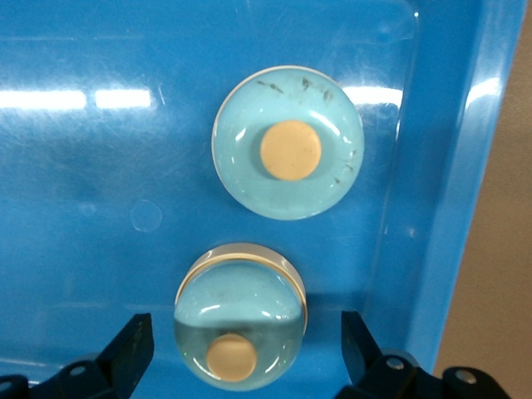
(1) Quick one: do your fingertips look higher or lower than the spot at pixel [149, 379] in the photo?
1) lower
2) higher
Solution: 2
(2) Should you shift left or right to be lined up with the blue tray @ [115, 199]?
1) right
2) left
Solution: 2
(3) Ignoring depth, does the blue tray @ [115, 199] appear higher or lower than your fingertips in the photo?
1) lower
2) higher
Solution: 2
